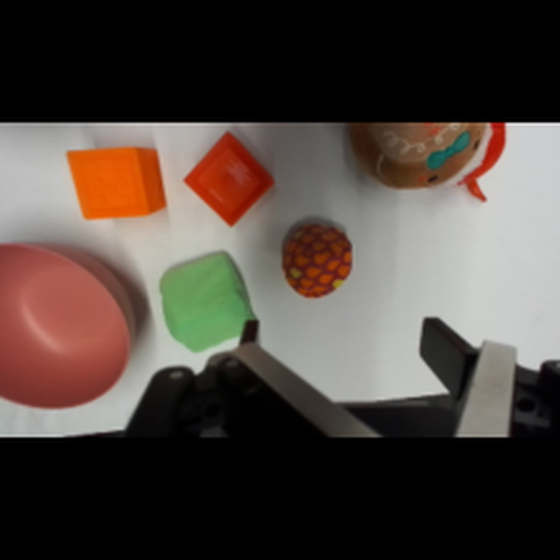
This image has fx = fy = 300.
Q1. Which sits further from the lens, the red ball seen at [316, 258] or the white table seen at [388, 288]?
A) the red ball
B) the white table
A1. B)

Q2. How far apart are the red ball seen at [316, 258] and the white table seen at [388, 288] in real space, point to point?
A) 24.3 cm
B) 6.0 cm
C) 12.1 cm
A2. C)

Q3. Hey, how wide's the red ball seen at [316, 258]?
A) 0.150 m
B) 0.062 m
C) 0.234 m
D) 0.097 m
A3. B)

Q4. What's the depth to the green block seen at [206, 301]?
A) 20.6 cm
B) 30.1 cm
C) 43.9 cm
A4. B)

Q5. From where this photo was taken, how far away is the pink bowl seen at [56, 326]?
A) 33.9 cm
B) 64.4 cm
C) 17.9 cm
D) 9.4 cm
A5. A)

